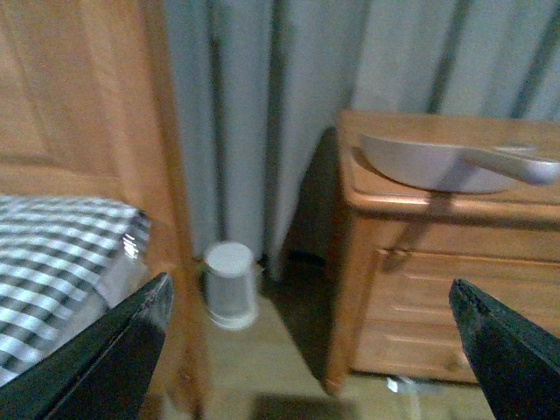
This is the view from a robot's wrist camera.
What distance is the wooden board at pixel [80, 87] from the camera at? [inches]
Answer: 14.2in
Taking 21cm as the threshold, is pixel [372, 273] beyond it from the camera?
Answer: yes
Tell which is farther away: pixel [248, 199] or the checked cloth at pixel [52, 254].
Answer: pixel [248, 199]
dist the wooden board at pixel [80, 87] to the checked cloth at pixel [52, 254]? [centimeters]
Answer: 17.4cm
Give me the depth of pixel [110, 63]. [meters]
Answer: 0.341m
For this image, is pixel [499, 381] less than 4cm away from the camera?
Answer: no
